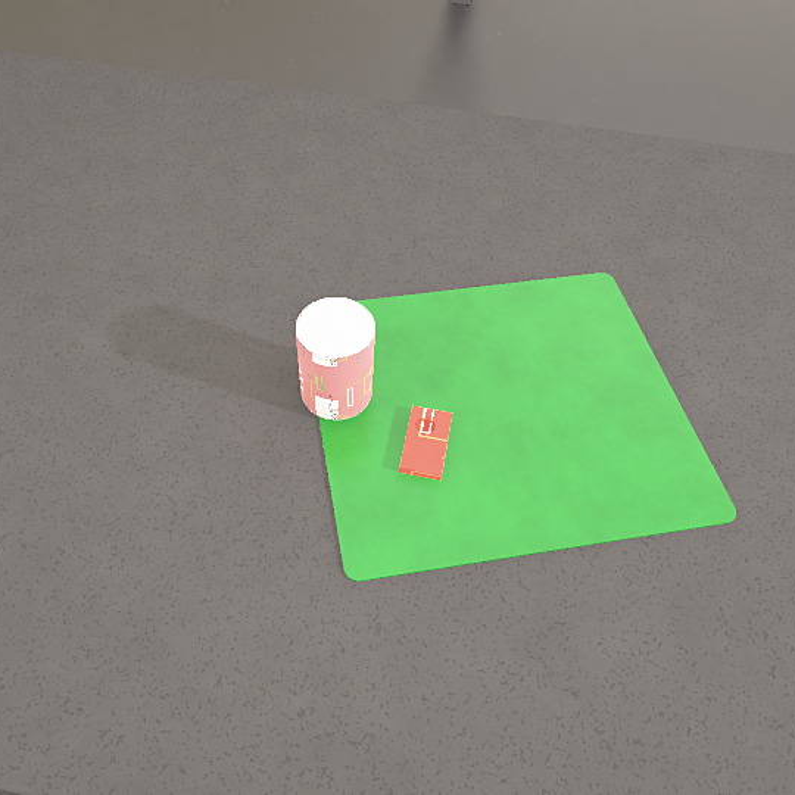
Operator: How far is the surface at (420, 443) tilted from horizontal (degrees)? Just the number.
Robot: 0
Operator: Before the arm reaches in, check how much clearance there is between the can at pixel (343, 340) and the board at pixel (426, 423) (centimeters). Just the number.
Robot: 4.4
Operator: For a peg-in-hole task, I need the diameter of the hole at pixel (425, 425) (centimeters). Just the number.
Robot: 2.0
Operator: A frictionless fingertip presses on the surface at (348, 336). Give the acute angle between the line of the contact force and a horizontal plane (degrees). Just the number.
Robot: 90
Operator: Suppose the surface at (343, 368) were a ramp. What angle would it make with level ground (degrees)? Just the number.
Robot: 90
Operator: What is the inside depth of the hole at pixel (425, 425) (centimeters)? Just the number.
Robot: 0.6
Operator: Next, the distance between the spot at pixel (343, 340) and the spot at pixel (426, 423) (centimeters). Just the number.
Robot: 13.7
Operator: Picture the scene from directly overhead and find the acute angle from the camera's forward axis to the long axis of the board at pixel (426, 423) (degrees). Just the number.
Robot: 6
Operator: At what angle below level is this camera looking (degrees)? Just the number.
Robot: 54
